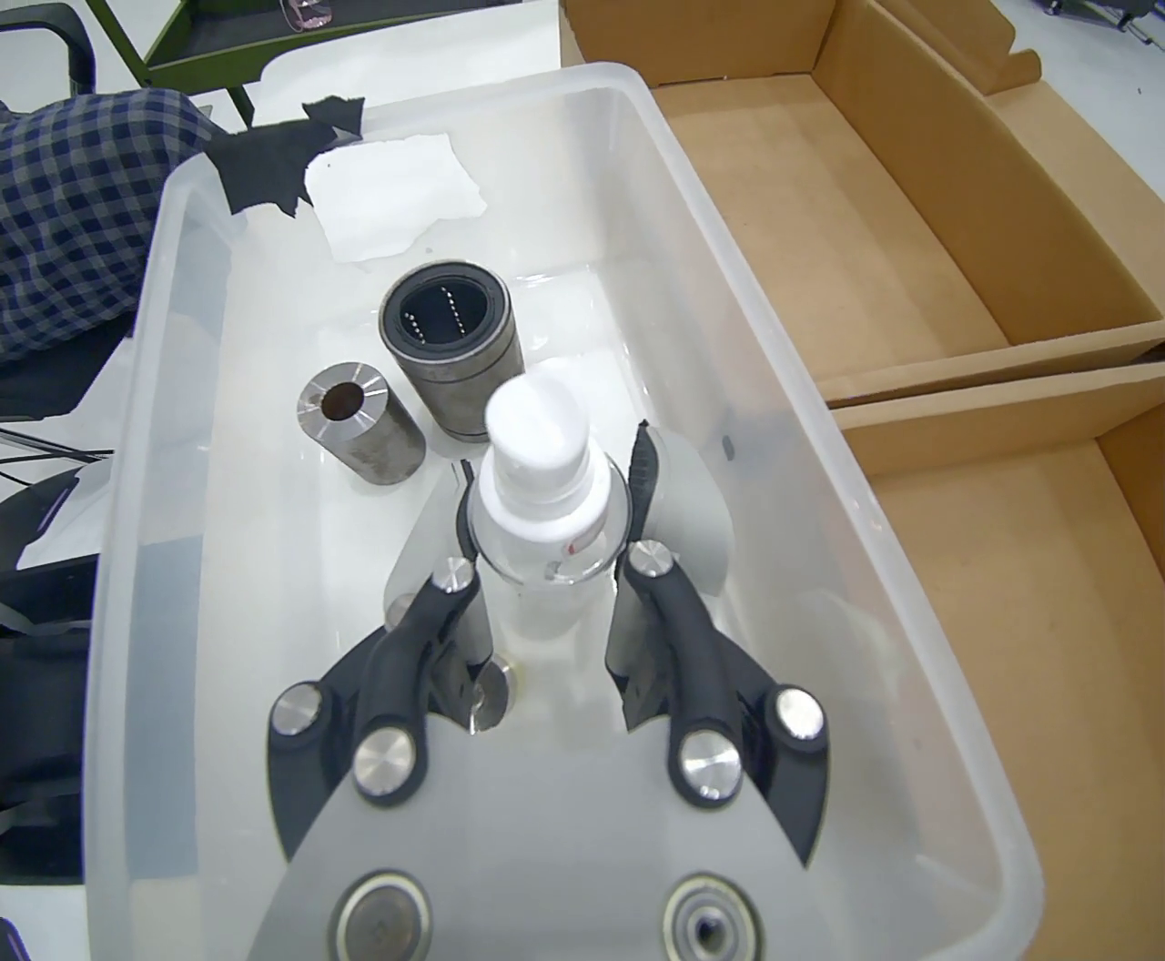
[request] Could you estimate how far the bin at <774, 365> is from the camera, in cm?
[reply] 11.9
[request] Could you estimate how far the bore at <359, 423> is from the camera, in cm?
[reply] 16.9
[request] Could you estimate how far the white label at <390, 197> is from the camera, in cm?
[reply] 19.5
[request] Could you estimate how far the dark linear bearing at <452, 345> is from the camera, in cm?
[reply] 15.6
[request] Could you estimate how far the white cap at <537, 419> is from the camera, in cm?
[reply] 7.6
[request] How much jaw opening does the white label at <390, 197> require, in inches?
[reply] 1.8
